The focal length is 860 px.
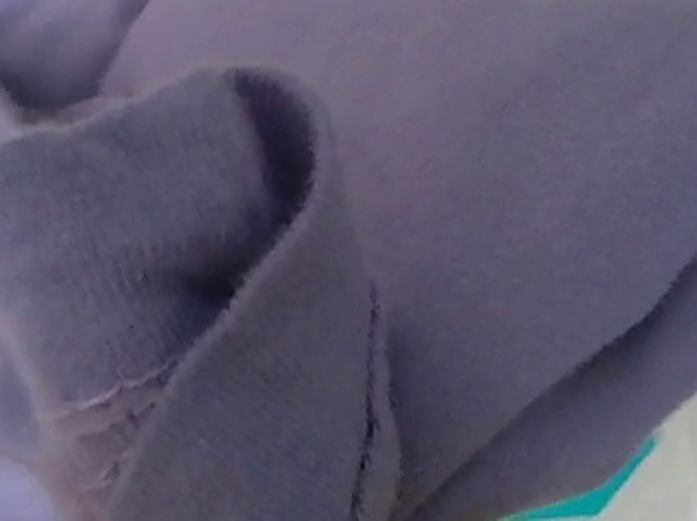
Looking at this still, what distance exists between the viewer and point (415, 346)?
0.258ft

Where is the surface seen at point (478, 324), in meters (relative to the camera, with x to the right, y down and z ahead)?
(0.012, 0.006, 0.078)

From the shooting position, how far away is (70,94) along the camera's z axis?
213 millimetres

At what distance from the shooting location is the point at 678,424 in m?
0.271

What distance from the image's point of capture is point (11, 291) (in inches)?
2.30

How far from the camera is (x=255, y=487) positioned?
5.8 cm

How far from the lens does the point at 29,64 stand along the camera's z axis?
8.37 inches

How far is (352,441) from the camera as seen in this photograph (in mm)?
63

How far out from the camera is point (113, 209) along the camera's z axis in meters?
0.060

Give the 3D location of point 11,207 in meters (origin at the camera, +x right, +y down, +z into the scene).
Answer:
(-0.023, -0.004, 0.057)

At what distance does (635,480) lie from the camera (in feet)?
0.892
